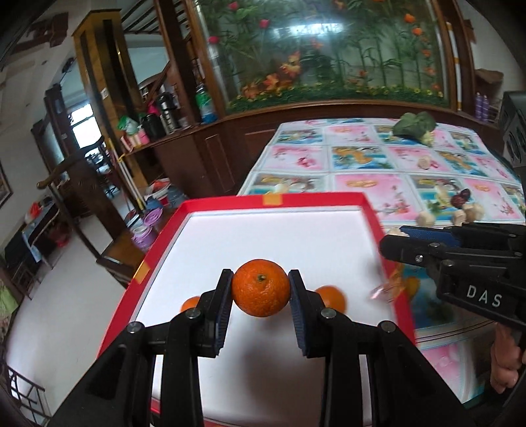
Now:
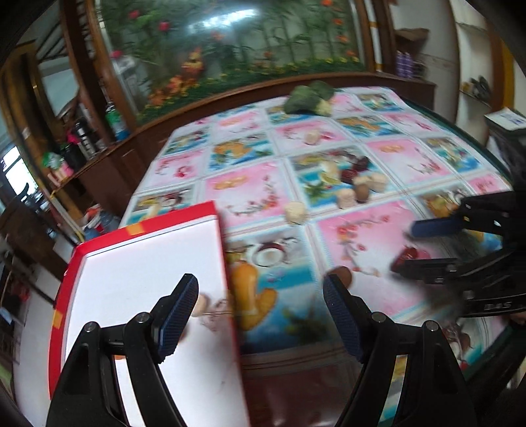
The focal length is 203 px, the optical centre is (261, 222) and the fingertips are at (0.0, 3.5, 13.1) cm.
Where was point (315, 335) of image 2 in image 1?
[445, 317]
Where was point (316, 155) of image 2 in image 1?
[429, 178]
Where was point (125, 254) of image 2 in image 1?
[249, 221]
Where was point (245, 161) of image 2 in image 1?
[370, 168]
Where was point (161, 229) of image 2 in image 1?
[301, 206]
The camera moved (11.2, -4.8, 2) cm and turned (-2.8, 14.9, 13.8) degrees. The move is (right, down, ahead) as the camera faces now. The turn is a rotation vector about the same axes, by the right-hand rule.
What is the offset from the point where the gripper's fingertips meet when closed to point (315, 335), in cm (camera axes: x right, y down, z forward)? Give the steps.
Same point in image 1: (445, 317)
Lens distortion: significant, but it mostly cancels in the depth
Corrected for the turn = (445, 317) rotated by (2.8, -14.9, -13.8) degrees = (376, 258)
Parallax in y = 258 - 335 = -77 px
Pixels from centre = 258 - 222 = 36 px
Depth = (focal length * move down - pixels from centre * move ahead) / parallax = (203 * (-4.8) - 36 * 2) / (-77) = (-974.4 - 72) / (-77) = -1046.4 / (-77) = 13.6 cm
Right of the camera: about 4.2 cm
Down from the camera: about 8.8 cm
Offset = (right, down, depth) - fingertips = (4.2, 8.8, 13.6) - (0.0, 3.5, 13.1) = (4.2, 5.3, 0.5) cm
Between the fingers? no
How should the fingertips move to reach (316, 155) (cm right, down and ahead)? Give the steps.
Same point in image 1: (429, 178)
Lens distortion: too large to triangulate
Depth by eye: about 31.6 cm
Right of the camera: about 9.1 cm
Down from the camera: about -11.1 cm
Offset = (right, down, depth) - fingertips = (9.1, -11.1, 31.6) - (0.0, 3.5, 13.1) = (9.1, -14.6, 18.5) cm
Between the fingers? no
